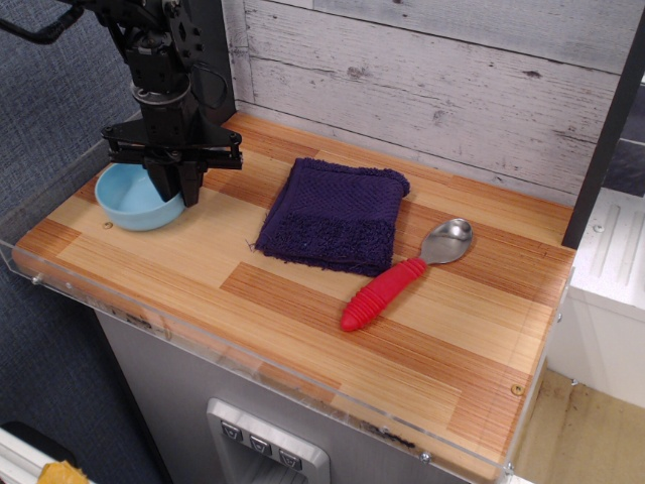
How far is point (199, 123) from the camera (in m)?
0.463
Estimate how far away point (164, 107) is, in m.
0.410
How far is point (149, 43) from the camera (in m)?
0.391
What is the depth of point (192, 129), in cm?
45.9
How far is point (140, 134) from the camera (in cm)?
45.4
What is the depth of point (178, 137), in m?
0.442
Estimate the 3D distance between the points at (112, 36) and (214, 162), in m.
0.120
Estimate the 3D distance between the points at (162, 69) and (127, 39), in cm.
3.3
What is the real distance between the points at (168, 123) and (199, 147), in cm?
3.0
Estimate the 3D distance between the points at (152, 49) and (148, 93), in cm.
3.4
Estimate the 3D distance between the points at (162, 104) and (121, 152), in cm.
7.9
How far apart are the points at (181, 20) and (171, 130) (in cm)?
8.4
